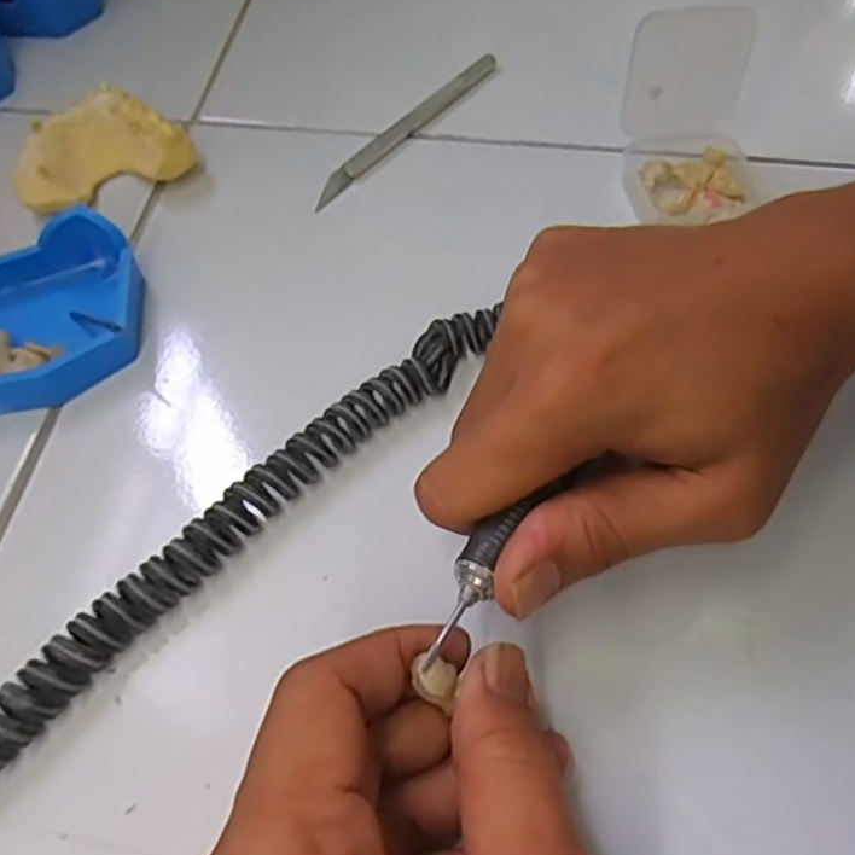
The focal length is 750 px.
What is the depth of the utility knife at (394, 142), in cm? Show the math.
Opposite edges: (319, 196), (495, 57)
Physical size across the view ~ 10.8 cm
Apparent size = sqrt((495 - 319)**2 + (196 - 57)**2) = 224 px
Distance from the camera = focal length * physical size / apparent size = 750 * 10.8 / 224 = 36.2 cm
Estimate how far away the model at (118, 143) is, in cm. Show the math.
Opposite edges: (14, 185), (191, 137)
Physical size across the view ~ 7.8 cm
Apparent size = sqrt((191 - 14)**2 + (185 - 137)**2) = 183 px
Distance from the camera = focal length * physical size / apparent size = 750 * 7.8 / 183 = 32.0 cm
